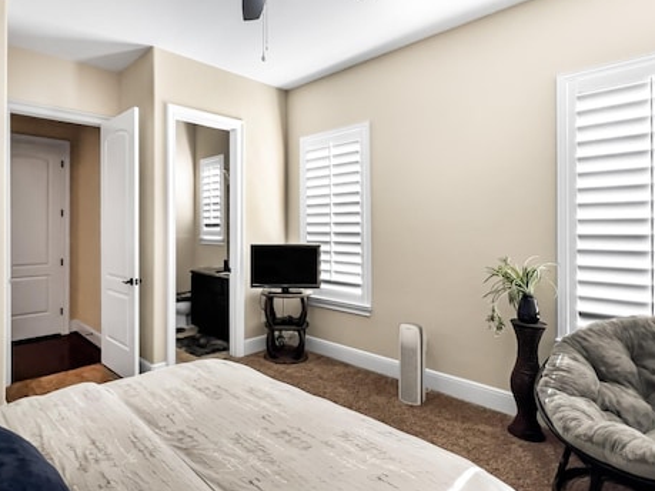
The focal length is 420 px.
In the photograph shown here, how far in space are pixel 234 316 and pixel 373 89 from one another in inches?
102

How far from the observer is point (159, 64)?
3454 millimetres

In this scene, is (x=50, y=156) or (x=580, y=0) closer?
(x=580, y=0)

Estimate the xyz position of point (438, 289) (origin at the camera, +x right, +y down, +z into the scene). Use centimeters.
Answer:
(87, 35, 345)

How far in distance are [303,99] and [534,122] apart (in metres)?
2.37

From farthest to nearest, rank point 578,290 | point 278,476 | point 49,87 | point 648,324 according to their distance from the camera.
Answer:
1. point 49,87
2. point 578,290
3. point 648,324
4. point 278,476

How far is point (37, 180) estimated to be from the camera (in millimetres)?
4657

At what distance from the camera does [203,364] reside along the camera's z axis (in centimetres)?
213

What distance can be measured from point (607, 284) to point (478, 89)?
5.19 feet

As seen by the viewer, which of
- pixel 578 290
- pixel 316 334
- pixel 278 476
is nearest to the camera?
pixel 278 476

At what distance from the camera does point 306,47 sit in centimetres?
352

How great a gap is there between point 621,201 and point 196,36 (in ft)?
10.4

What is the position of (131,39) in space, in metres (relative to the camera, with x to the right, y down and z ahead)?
(-1.60, -1.68, 3.22)

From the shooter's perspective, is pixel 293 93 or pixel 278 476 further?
pixel 293 93

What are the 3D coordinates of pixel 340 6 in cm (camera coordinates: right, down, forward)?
(7, -166, 289)

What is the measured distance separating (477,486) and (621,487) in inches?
62.0

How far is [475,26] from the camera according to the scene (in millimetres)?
3188

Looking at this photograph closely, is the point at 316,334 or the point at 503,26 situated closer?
the point at 503,26

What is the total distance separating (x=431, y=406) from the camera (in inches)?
127

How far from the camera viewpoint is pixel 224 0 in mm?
2739

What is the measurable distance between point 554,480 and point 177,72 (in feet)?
13.0

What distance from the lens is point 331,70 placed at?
4078 millimetres

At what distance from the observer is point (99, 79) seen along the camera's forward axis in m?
3.72
